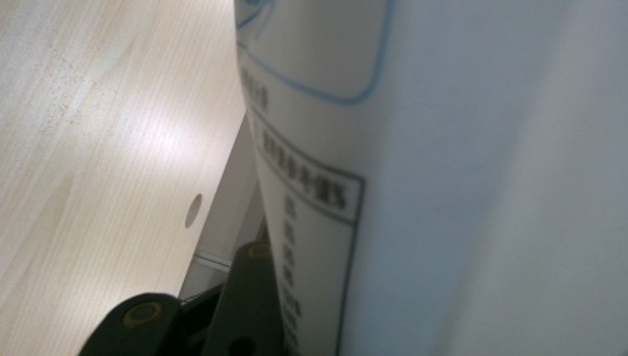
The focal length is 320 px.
Distance from camera: which is greater, the spot at pixel [163, 85] or the spot at pixel [71, 282]? Return JSON.
=> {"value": "spot at pixel [163, 85]"}
What's the camera depth reading for the spot at pixel [21, 203], in cm? Return JSON.
=> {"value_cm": 15.9}
Estimate how far from the lens the spot at pixel [171, 73] is. Report lengths in cm. Return JSON.
=> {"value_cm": 26.8}
How far from the spot at pixel [82, 57] is the spot at pixel [171, 73], in cm? Return JSON.
=> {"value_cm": 10.6}
The spot at pixel [162, 68] vs the spot at pixel [82, 57]: is the first one farther from the camera? Return JSON.
=> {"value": true}
Calculate the distance from the spot at pixel [51, 141] to the spot at pixel [163, 85]. Report lengths in cm. Return JSON.
=> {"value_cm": 11.4}
